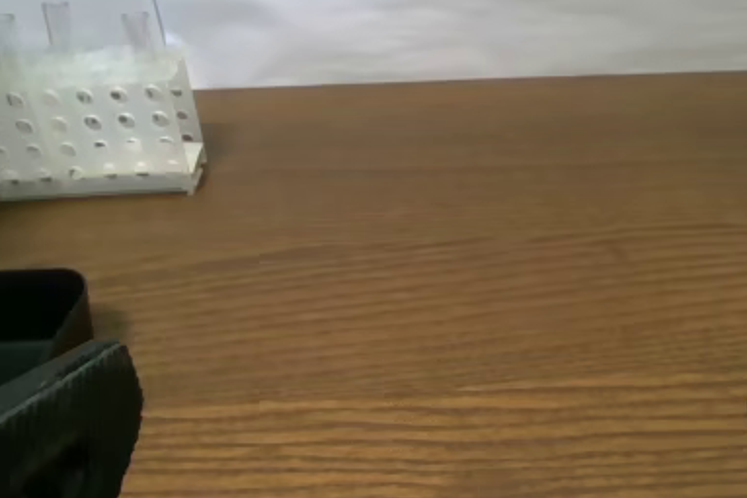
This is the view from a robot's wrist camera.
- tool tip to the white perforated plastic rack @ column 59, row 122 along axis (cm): 28.8
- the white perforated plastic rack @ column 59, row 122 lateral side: left
